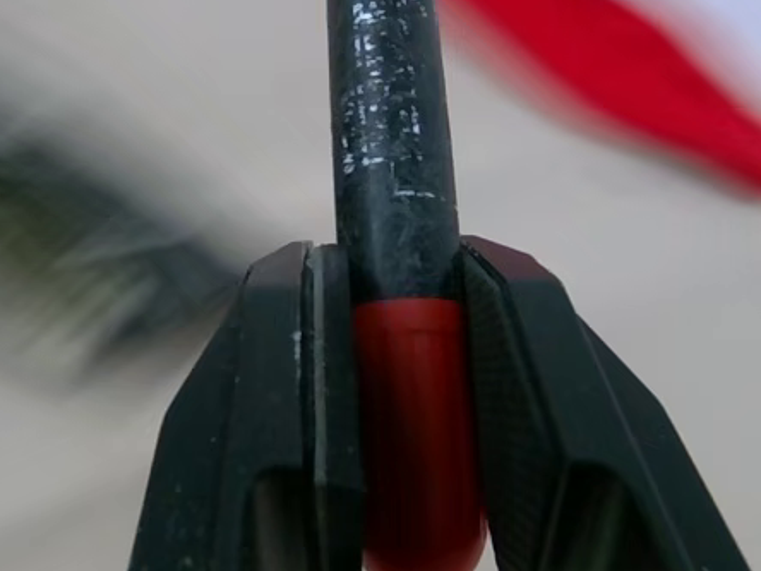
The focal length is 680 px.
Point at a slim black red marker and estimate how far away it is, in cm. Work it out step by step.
Location: (391, 138)
Edge pixels: (337, 211), (455, 200)
Apparent size = sqrt((455 - 337)**2 + (211 - 200)**2) = 119 px
Real size ~ 1.6 cm
Depth = focal length * real size / apparent size = 680 * 1.6 / 119 = 9.1 cm
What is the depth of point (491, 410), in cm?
7.2
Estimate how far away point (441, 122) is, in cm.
9.7
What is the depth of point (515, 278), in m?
0.076
